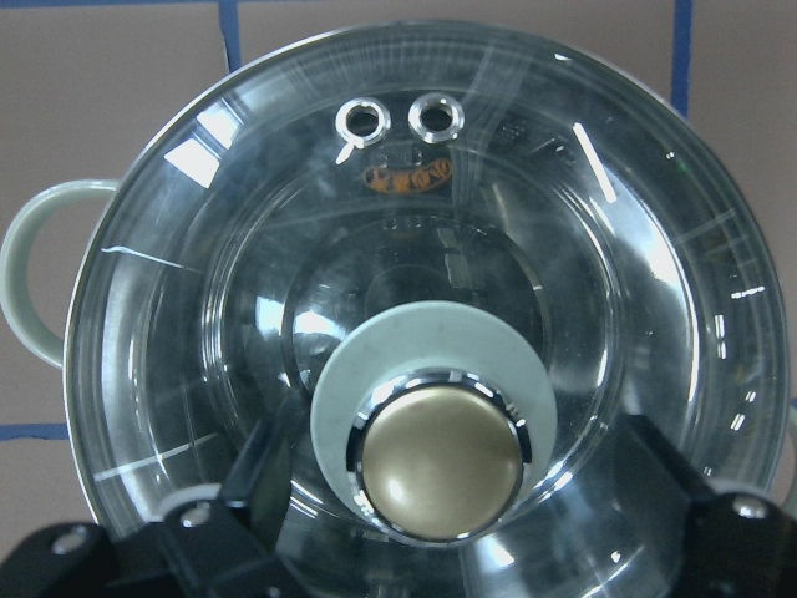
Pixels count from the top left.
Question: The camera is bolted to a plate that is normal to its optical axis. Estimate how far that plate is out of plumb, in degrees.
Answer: About 82 deg.

